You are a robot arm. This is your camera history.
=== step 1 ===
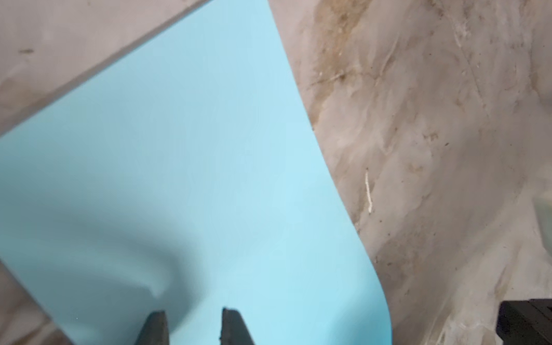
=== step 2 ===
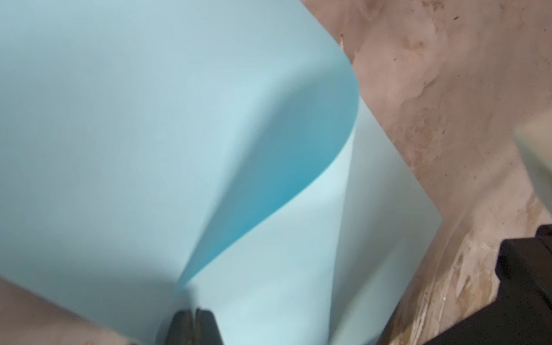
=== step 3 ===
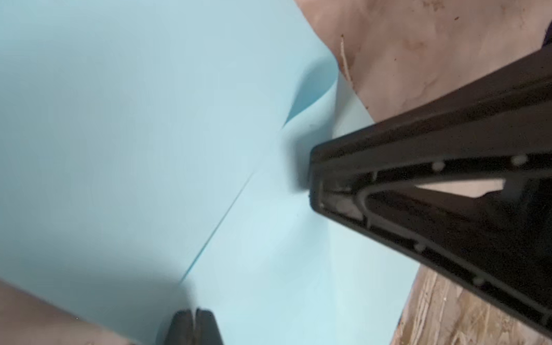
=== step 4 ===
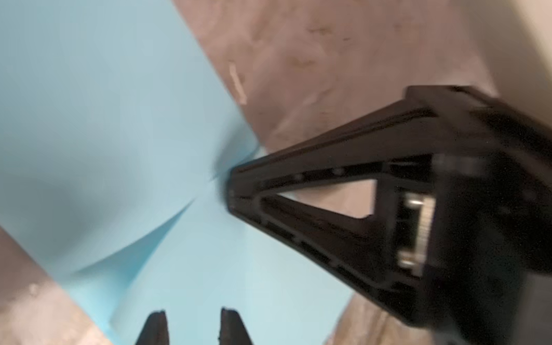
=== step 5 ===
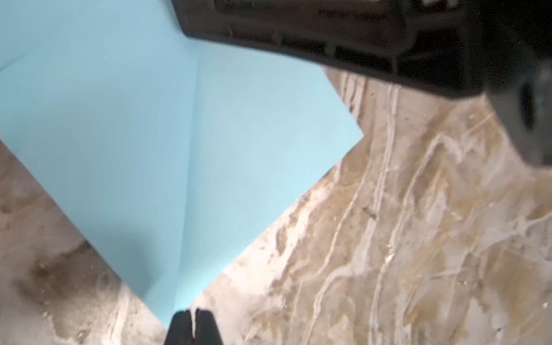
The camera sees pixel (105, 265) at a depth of 11cm.
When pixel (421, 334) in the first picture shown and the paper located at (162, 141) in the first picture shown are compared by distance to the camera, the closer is the paper located at (162, 141) in the first picture shown.
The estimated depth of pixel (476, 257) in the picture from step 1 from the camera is 27cm.
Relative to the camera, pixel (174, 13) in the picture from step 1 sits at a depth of 9cm.
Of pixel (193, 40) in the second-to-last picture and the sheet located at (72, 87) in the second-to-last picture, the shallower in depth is the sheet located at (72, 87) in the second-to-last picture.
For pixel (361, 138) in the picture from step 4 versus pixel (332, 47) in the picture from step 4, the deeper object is pixel (332, 47) in the picture from step 4.
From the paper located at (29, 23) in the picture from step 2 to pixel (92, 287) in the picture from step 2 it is 6cm.
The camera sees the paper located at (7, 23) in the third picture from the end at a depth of 6cm.
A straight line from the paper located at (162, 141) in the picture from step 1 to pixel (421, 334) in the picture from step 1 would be 19cm long.
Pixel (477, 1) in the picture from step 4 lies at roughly 12cm from the camera.
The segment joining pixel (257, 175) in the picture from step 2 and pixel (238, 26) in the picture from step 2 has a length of 4cm.
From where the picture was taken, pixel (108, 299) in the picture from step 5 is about 12cm away.
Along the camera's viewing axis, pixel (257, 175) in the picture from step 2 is 11cm out.
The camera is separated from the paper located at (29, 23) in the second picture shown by 6cm.
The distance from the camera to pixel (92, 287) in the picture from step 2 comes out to 8cm.
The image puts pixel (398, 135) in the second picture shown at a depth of 15cm.
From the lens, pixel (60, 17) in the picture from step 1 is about 7cm away.
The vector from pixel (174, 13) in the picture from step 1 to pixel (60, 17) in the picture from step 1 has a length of 3cm.
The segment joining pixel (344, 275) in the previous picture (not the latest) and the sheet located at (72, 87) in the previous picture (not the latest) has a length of 12cm.
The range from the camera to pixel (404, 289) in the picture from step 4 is 14cm.
